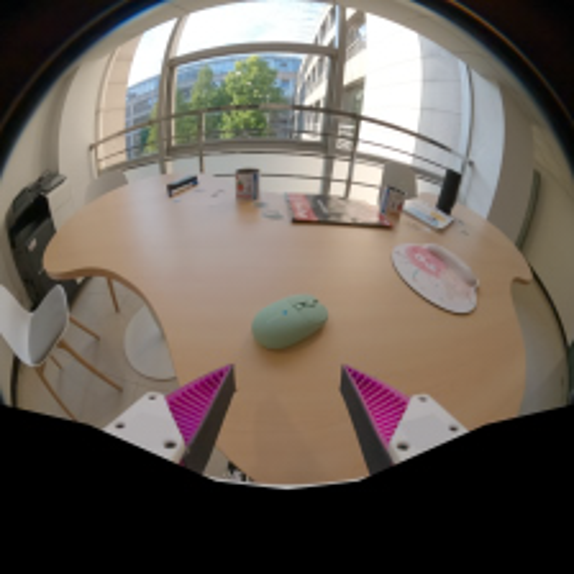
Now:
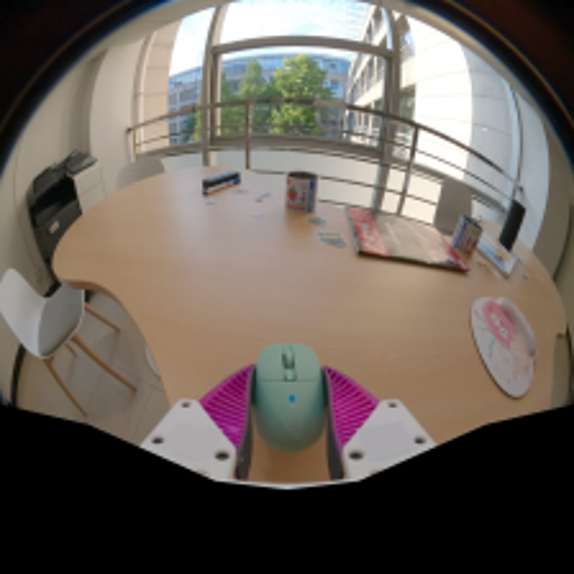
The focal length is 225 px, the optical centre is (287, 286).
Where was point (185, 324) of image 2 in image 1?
[168, 276]
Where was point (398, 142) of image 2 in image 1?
[342, 134]
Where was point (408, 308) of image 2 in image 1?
[331, 251]
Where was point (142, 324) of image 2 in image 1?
[135, 282]
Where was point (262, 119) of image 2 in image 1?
[213, 124]
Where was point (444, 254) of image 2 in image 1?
[369, 217]
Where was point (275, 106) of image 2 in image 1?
[226, 111]
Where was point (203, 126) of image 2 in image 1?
[159, 138]
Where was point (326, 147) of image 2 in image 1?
[274, 146]
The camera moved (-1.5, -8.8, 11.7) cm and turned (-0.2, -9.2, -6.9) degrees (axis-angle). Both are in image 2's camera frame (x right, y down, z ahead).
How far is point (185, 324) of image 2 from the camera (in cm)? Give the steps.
In image 1: (168, 276)
Lens distortion: too large to triangulate
Estimated depth ≈ 25.9 cm
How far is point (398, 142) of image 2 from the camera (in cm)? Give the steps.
In image 1: (342, 134)
Lens distortion: too large to triangulate
Estimated depth ≈ 133.0 cm
